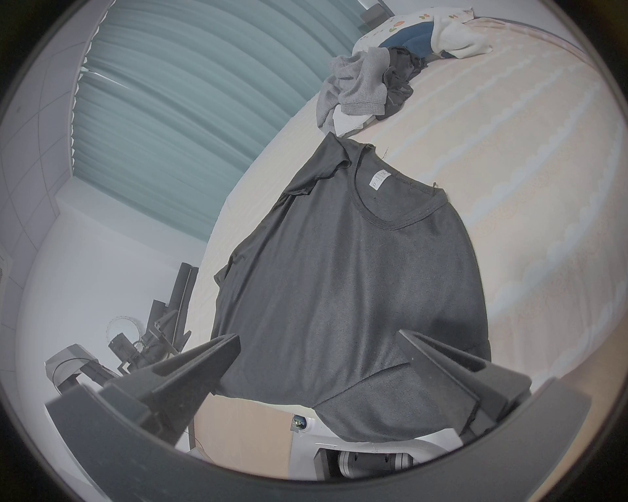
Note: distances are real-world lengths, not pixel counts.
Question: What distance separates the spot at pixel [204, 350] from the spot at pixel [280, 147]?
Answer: ~0.894 meters

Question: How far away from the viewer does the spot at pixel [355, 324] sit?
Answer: Roughly 0.168 meters from the viewpoint.

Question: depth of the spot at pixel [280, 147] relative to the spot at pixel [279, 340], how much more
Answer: I'd say 0.515 meters.

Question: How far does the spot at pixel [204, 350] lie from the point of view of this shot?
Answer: It's about 0.065 meters away.

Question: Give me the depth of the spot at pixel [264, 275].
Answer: 0.340 meters from the camera.

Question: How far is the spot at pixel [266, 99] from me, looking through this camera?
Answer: That's 1.082 meters.

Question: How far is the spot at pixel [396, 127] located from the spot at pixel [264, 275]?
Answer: Roughly 0.374 meters.

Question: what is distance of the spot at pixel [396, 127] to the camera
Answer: About 0.234 meters.

